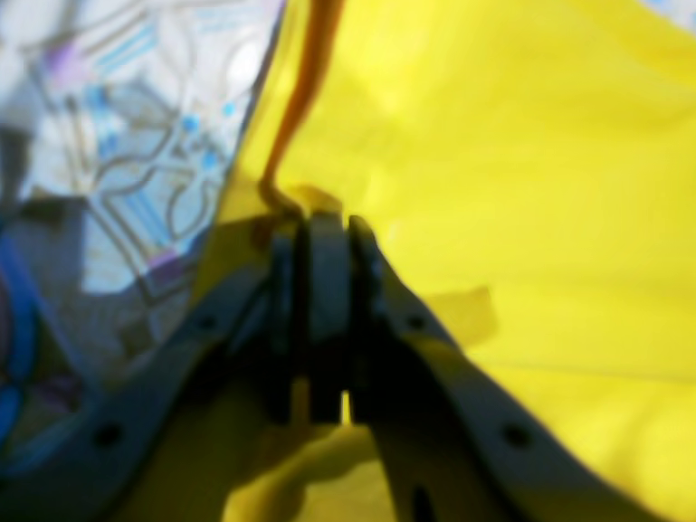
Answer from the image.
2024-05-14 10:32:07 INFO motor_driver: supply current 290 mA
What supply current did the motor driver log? The motor driver logged a supply current of 290 mA.
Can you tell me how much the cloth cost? I can't tell what the cloth cost from a photo.
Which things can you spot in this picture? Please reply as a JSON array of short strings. ["yellow fabric", "dark gripper fingers", "white patterned surface with blue and purple details"]
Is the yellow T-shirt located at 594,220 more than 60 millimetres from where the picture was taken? Yep.
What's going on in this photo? A dark gripper is at a fold in a bright yellow piece of fabric, which lies on a pale surface with a decorative pattern.
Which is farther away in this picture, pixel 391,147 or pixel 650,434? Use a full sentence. Seen from the camera, of pixel 391,147 and pixel 650,434 the further one is pixel 650,434.
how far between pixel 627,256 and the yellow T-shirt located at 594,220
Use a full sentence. The yellow T-shirt located at 594,220 lies at a distance from pixel 627,256 of about 19 millimetres.
